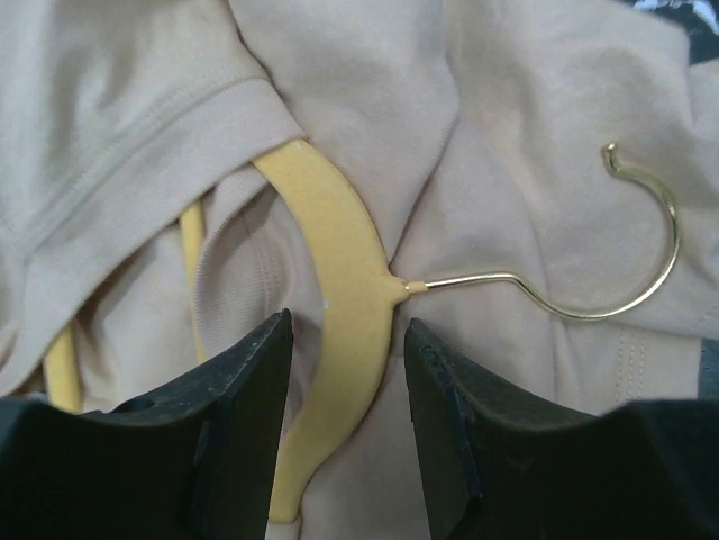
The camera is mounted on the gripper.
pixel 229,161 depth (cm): 14.0
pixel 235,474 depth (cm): 8.3
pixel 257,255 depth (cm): 14.9
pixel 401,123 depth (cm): 12.3
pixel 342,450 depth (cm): 14.8
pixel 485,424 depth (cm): 6.3
